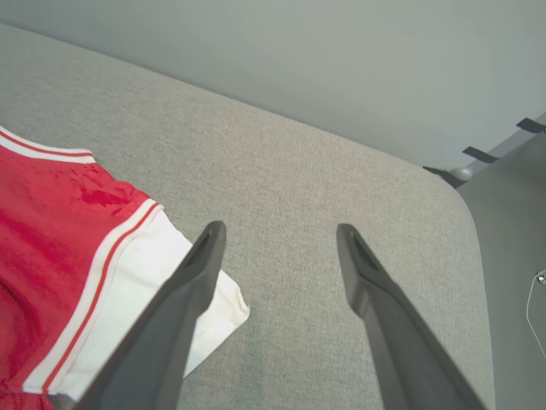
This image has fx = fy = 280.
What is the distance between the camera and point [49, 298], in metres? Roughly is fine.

About 0.19 m from the camera.

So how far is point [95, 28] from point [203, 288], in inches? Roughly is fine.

Close to 23 in.

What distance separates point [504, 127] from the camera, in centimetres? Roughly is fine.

Roughly 47 cm.

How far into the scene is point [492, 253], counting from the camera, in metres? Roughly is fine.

0.85 m, roughly.

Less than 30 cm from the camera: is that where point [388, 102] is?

No.

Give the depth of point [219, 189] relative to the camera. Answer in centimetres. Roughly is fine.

That's 28 cm.

